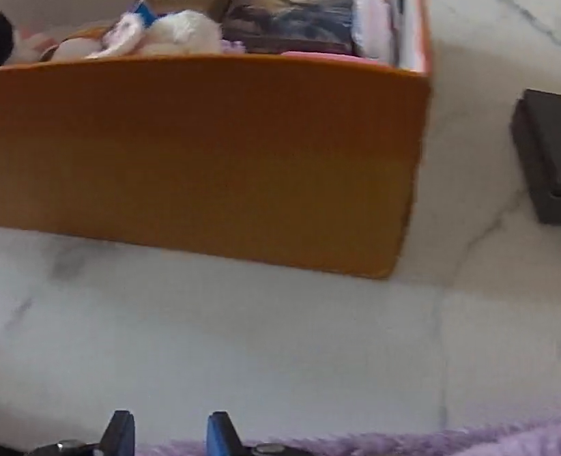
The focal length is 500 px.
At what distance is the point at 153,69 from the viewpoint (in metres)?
0.157

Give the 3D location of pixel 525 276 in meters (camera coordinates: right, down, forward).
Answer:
(0.124, 0.020, 0.233)

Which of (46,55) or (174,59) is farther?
(46,55)

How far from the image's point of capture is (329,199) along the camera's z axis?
0.642 feet

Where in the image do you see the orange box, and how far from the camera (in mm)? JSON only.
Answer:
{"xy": [181, 164], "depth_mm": 193}

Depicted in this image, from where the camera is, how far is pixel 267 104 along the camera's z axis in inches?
6.40

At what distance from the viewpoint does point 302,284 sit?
23.5 centimetres

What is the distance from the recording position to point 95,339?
0.222 meters

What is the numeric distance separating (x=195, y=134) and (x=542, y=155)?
183 millimetres

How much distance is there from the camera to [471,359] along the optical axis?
210mm

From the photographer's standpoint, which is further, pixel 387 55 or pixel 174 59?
pixel 387 55

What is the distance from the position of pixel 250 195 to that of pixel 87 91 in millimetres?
75

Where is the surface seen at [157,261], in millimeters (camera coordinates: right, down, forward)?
(-60, 16, 246)

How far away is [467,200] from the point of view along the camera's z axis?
26.0 cm

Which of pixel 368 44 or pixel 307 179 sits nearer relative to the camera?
pixel 307 179

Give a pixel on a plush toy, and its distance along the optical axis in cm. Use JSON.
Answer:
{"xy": [175, 31], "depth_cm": 23.2}

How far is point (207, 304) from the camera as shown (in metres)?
0.231

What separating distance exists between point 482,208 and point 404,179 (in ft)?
0.332

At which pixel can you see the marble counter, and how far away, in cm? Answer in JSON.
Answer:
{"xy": [250, 321], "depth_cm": 22.5}

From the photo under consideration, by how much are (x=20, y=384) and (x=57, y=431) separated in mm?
33
